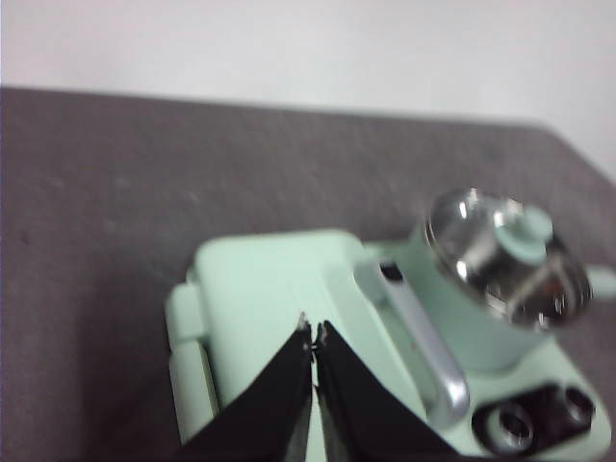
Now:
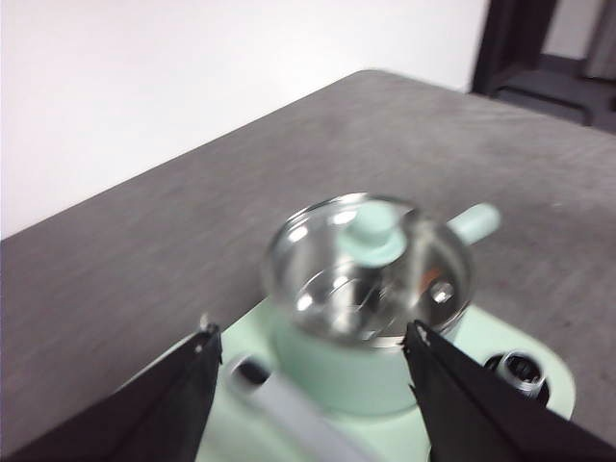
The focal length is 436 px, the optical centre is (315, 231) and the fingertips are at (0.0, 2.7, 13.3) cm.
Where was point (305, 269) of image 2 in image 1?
[455, 233]
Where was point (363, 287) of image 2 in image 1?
[491, 265]
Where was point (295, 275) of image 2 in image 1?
[444, 234]
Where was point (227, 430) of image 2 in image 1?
[351, 300]
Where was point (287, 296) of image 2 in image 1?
[437, 242]
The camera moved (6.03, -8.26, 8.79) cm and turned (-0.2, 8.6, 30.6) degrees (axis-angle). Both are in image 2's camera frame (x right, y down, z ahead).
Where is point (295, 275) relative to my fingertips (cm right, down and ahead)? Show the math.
Same point in image 1: (444, 234)
Lens distortion: small
Without the rotation = (444, 234) rotated by (0.2, -8.6, -30.6) degrees = (362, 185)
Parallax in y = 185 − 275 = -90 px
Pixels from centre = 185 − 231 = -46 px
Depth = (focal length × move down − pixels from centre × move ahead) / parallax = (436 × (-8.26) − (-46) × 8.79) / (-90) = (-3601.36 − (-404.34)) / (-90) = -3197.02 / (-90) = 35.5 cm
Right of the camera = (x − centre x) × depth / focal length = (295 − 315) × 35.5 / 436 = -1.6 cm
Down from the camera = (y − centre y) × depth / focal length = (275 − 231) × 35.5 / 436 = 3.6 cm
From the fingertips = (right, down, depth) − fingertips = (-1.6, 3.6, 35.5) − (0.0, 2.7, 13.3) = (-1.6, 0.9, 22.2) cm
Between the fingers? no
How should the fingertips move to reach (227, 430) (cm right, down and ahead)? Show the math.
Same point in image 1: (351, 300)
Lens distortion: small
Without the rotation = (351, 300) rotated by (0.2, -8.6, -30.6) degrees = (318, 287)
Parallax in y = 287 − 430 = -143 px
Pixels from centre = 287 − 231 = 56 px
Depth = (focal length × move down − pixels from centre × move ahead) / parallax = (436 × (-8.26) − 56 × 8.79) / (-143) = (-3601.36 − 492.24) / (-143) = -4093.6 / (-143) = 28.6 cm
Right of the camera = (x − centre x) × depth / focal length = (227 − 315) × 28.6 / 436 = -5.8 cm
Down from the camera = (y − centre y) × depth / focal length = (430 − 231) × 28.6 / 436 = 13.1 cm
From the fingertips = (right, down, depth) − fingertips = (-5.8, 13.1, 28.6) − (0.0, 2.7, 13.3) = (-5.8, 10.4, 15.3) cm
Between the fingers? no
